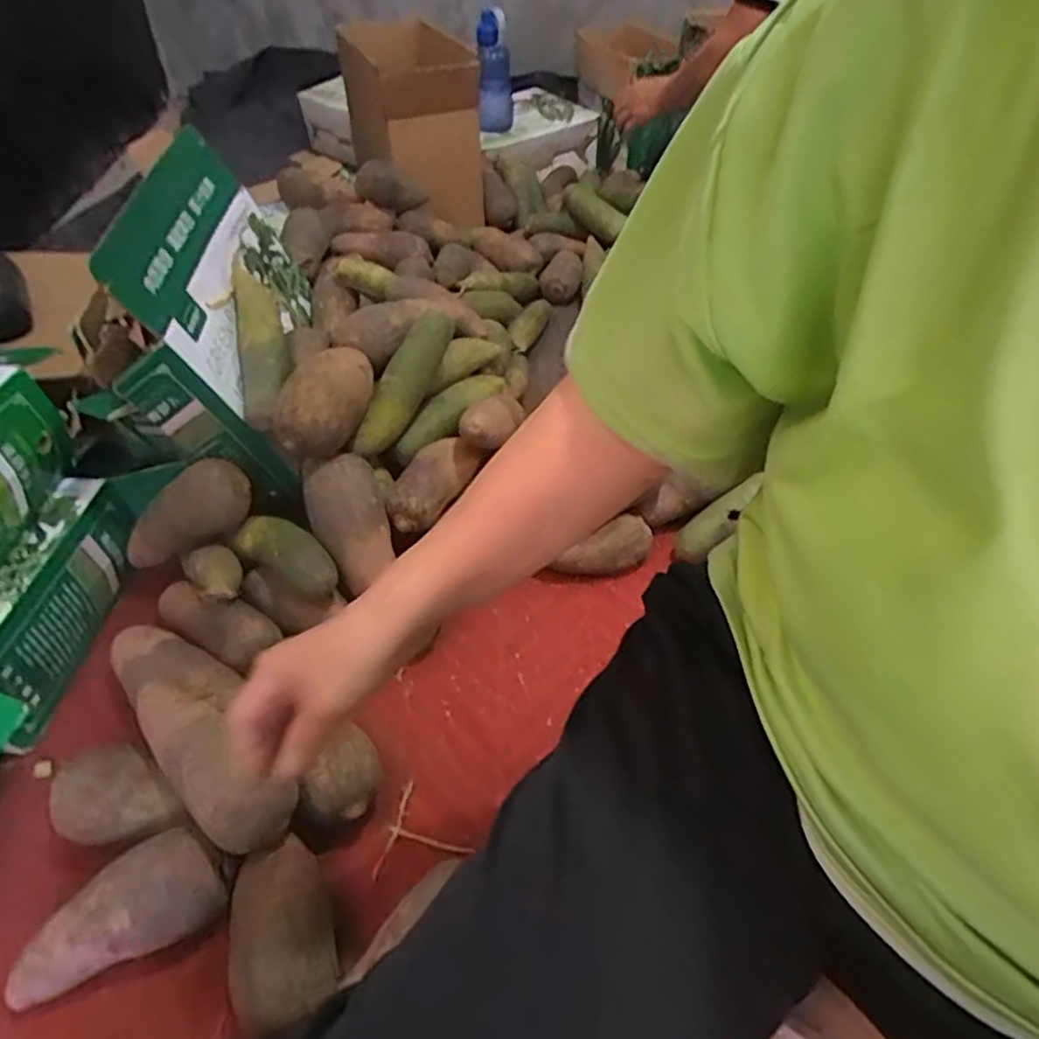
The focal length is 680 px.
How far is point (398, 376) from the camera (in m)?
0.795
